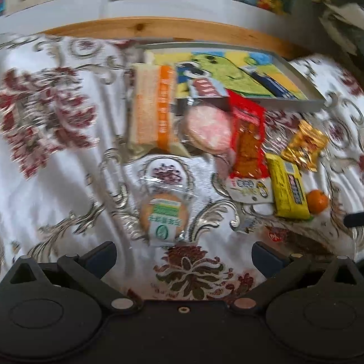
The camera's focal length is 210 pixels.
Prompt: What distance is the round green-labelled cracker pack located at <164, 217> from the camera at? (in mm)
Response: 204

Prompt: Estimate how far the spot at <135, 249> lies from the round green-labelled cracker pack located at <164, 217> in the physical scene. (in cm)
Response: 4.4

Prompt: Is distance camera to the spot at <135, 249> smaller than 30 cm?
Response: Yes

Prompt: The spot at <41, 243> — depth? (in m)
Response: 0.169

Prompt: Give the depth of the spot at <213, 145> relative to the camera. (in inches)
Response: 10.2

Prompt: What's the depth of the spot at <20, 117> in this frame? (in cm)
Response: 18.1

